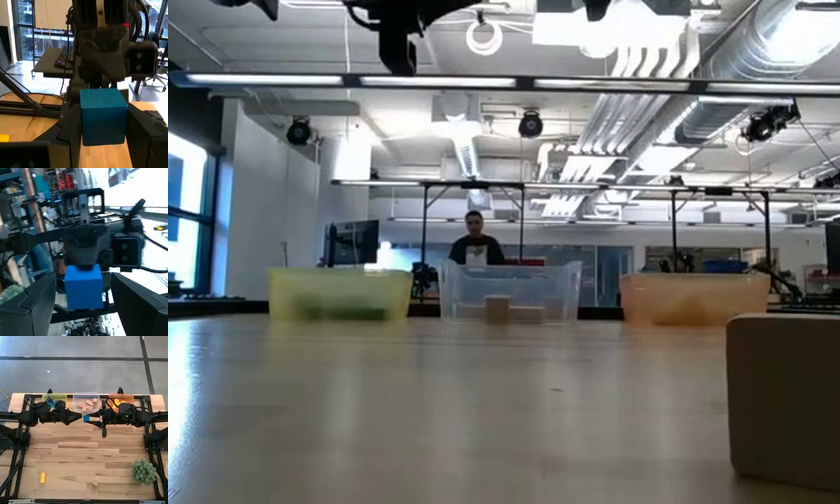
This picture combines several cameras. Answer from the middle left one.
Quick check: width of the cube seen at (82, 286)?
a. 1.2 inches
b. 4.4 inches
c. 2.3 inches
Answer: a. 1.2 inches
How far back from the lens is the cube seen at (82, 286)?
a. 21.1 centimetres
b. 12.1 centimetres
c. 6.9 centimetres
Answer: b. 12.1 centimetres
